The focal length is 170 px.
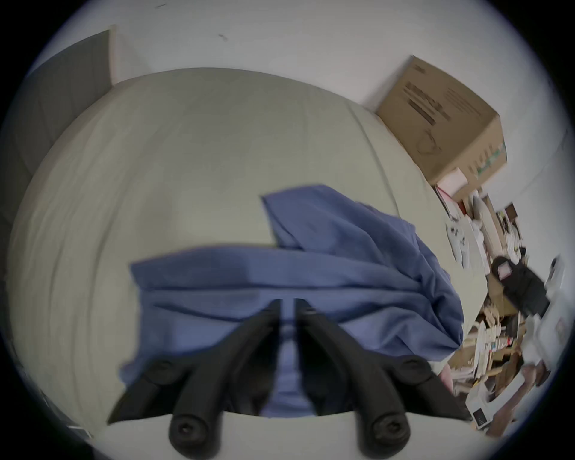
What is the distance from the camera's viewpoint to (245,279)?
169mm

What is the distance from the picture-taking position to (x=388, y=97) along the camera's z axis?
69.0cm

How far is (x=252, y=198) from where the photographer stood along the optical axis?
0.218 metres

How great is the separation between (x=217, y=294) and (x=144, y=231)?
0.373ft

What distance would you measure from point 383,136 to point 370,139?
0.184 meters

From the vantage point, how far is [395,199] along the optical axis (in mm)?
340

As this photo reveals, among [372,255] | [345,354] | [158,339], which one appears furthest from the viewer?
[372,255]

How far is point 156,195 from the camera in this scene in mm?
174

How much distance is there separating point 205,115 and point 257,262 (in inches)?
12.76

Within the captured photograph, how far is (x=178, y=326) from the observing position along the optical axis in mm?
125

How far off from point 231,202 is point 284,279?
4.50 inches

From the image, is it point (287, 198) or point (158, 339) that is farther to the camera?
point (287, 198)

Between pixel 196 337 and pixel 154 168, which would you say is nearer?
pixel 196 337

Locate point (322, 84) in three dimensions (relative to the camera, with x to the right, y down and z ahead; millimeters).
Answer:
(186, -773, 666)

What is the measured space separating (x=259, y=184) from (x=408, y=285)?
28.0 centimetres

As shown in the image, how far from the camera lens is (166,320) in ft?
0.405

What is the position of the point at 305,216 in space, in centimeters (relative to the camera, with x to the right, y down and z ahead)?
(2.4, -1.9, 22.9)

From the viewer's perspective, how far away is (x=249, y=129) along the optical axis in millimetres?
289

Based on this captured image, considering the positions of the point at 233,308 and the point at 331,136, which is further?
the point at 331,136

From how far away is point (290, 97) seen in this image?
0.447 metres

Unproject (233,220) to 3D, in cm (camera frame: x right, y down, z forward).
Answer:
(-6.5, -1.2, 19.5)

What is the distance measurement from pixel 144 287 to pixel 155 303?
2.0 cm

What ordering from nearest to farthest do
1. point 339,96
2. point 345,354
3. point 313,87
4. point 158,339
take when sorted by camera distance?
point 345,354 → point 158,339 → point 313,87 → point 339,96
